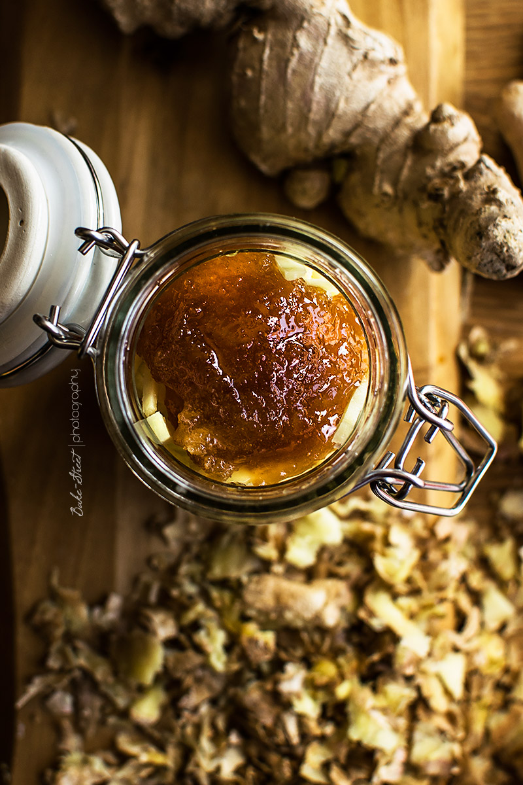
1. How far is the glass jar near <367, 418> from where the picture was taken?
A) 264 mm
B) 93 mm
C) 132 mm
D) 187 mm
D)
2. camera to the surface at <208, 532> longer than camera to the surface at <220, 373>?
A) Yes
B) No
A)
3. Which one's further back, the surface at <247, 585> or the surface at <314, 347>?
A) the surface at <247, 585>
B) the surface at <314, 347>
A)
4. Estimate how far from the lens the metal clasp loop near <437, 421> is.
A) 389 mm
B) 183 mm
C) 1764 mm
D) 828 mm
B)
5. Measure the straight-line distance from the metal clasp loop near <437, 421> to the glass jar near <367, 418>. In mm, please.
15 mm
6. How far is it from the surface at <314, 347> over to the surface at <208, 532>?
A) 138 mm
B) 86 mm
B)
